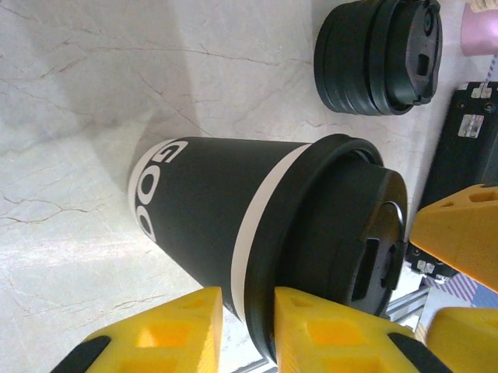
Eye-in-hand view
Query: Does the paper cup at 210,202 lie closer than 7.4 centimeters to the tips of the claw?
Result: Yes
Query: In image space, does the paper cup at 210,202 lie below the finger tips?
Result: No
